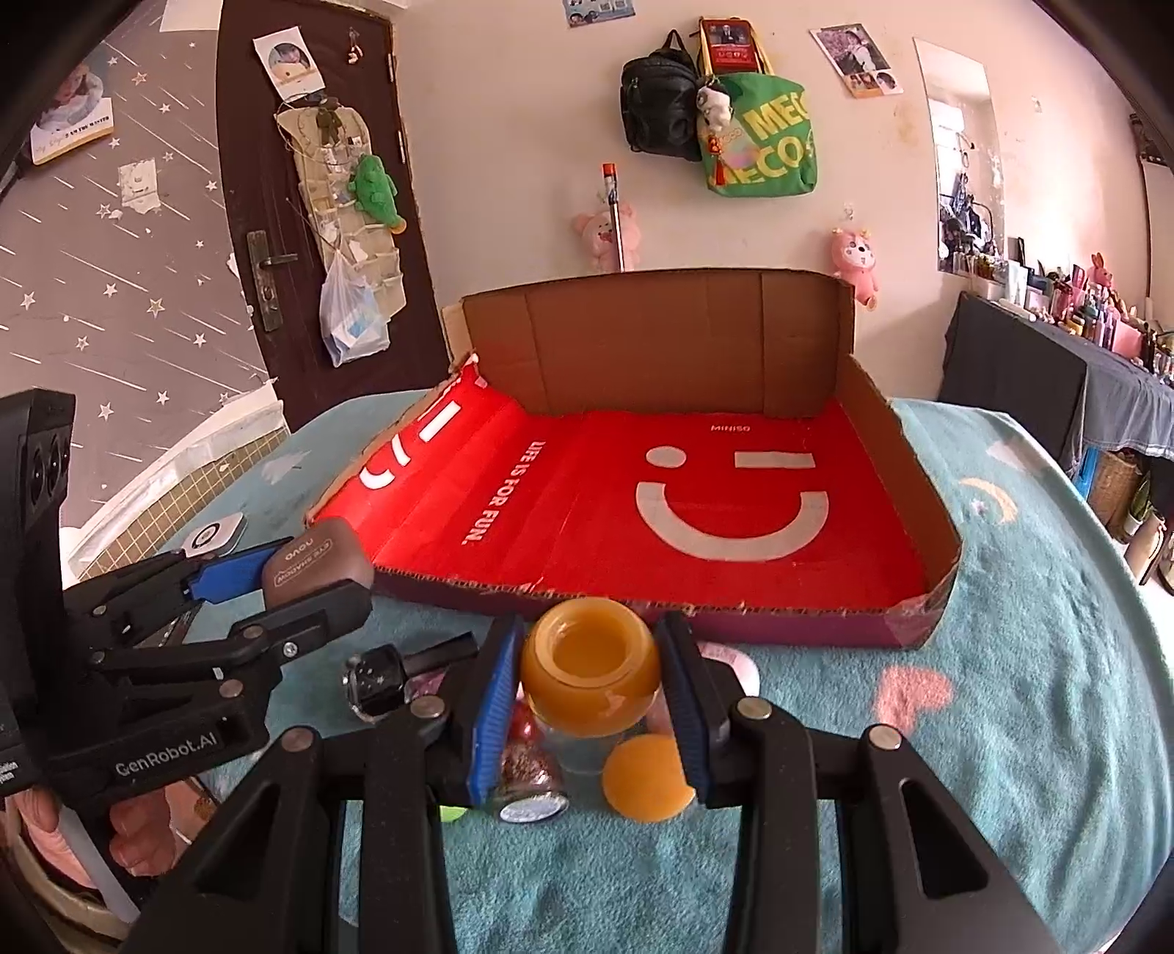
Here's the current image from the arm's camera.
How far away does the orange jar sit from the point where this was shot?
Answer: 4.1 inches.
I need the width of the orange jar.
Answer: 1.3 inches.
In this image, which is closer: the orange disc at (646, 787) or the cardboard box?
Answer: The orange disc.
